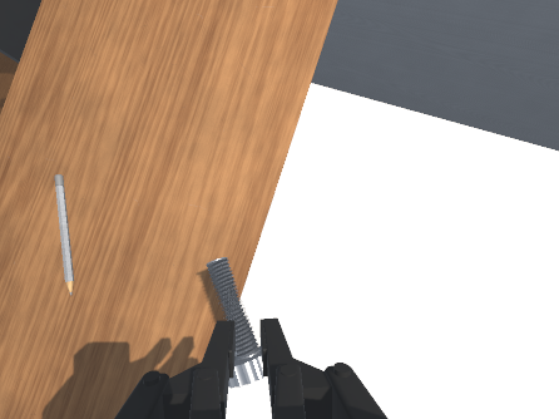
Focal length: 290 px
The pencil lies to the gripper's left.
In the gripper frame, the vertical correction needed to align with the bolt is 5.4 cm down.
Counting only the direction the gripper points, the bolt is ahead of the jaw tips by 9.9 cm.
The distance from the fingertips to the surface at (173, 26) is 34.3 cm.
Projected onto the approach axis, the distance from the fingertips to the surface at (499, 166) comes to 10.3 cm.
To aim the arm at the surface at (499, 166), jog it 18.7 cm right and 7.3 cm up.
